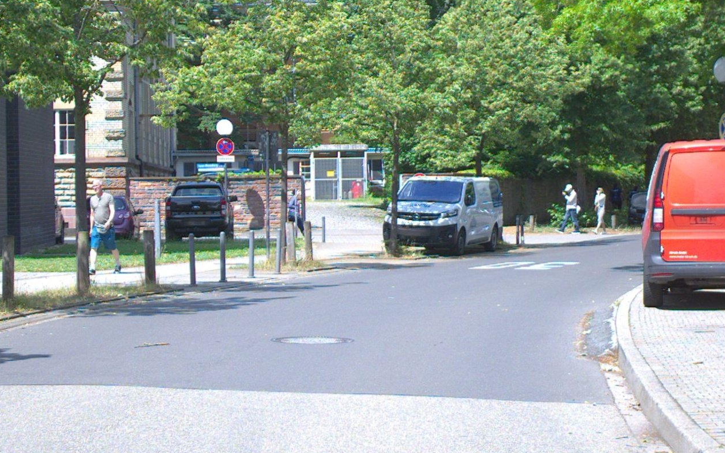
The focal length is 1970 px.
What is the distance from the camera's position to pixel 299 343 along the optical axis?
18.0m

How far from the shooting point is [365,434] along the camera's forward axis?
11.9 metres

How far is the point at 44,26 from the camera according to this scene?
22.5 meters

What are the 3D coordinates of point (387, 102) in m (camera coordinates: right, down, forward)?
(0.55, -2.71, 43.30)

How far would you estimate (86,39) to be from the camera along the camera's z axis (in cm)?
2283

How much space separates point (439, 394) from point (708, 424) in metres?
3.01

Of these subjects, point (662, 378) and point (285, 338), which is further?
point (285, 338)

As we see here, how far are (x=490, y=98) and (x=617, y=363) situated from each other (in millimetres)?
36231

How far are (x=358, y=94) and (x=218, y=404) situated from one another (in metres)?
25.1

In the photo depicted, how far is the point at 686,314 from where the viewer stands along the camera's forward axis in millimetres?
20339

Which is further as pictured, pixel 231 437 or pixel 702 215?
pixel 702 215

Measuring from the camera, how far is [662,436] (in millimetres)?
11960

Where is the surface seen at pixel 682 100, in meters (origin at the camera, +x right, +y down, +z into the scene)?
(12.26, -4.78, 75.46)

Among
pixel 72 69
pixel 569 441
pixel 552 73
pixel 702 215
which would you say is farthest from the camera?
pixel 552 73

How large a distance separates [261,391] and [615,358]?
3.52 m

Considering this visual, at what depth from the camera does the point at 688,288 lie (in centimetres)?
2107

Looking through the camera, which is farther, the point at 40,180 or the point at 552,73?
the point at 552,73

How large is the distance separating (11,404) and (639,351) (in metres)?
5.22

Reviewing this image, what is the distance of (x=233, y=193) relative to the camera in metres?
55.1

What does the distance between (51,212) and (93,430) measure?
37.9 metres

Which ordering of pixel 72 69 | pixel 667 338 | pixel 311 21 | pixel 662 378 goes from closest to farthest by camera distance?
pixel 662 378 < pixel 667 338 < pixel 72 69 < pixel 311 21

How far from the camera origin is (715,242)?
20.5 meters

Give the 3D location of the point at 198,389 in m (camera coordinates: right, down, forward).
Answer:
(-1.21, 1.20, 14.56)
